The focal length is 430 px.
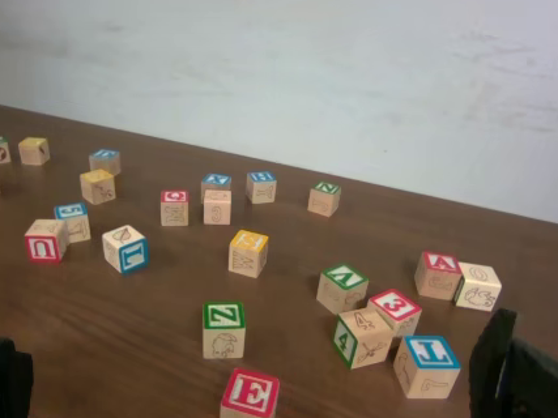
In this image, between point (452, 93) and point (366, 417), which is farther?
point (452, 93)

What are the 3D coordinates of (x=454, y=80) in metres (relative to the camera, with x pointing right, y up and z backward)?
(0.213, 0.158, -0.547)

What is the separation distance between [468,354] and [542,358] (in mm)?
306

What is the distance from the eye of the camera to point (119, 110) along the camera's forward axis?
2.385ft

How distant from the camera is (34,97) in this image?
78.0 centimetres

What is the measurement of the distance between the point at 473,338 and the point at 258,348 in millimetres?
182

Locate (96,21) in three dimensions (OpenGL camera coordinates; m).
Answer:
(-0.302, 0.310, -0.667)

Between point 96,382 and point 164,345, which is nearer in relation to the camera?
point 96,382

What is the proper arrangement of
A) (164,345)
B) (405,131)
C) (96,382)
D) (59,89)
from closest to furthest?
(96,382) < (164,345) < (405,131) < (59,89)

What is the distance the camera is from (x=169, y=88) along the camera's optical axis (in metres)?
0.677

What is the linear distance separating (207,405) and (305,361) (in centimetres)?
8.3

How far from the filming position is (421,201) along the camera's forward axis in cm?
59.8

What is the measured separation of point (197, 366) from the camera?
0.307m

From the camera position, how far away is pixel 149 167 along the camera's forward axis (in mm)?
607

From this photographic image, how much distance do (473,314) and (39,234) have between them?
0.407 meters

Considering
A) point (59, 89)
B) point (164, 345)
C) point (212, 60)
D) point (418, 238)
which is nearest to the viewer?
point (164, 345)

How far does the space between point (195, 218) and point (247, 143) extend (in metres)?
0.219

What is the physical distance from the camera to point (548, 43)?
503 millimetres

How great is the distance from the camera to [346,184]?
0.622 m

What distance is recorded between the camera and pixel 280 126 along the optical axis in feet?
2.117

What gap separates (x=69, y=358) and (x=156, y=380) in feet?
0.223

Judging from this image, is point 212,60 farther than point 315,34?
Yes

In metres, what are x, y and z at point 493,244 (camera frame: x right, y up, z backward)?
(0.244, -0.041, -0.517)
